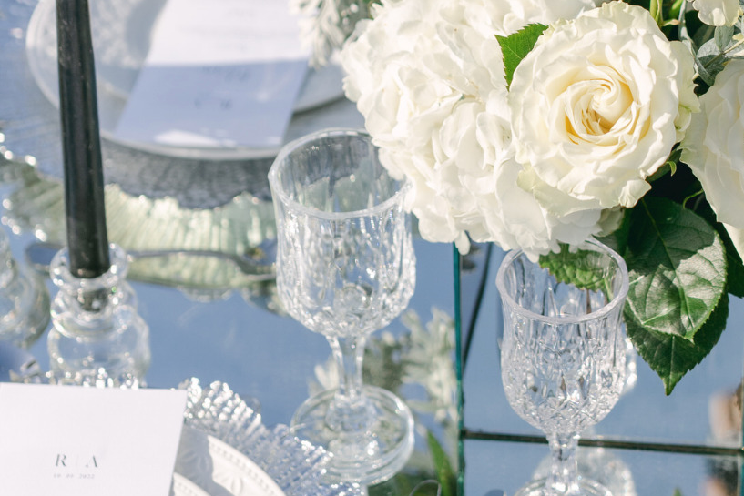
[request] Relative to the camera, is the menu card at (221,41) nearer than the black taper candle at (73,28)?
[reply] No.
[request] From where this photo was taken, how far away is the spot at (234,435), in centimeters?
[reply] Looks like 106.8 cm.
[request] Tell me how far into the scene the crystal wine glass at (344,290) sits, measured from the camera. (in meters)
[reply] 1.052 m.
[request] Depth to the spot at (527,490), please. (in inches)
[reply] Its depth is about 41.9 in.
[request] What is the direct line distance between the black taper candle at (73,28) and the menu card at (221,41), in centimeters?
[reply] roughly 28.7 cm
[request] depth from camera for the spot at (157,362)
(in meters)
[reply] It's roughly 1.144 m from the lens.
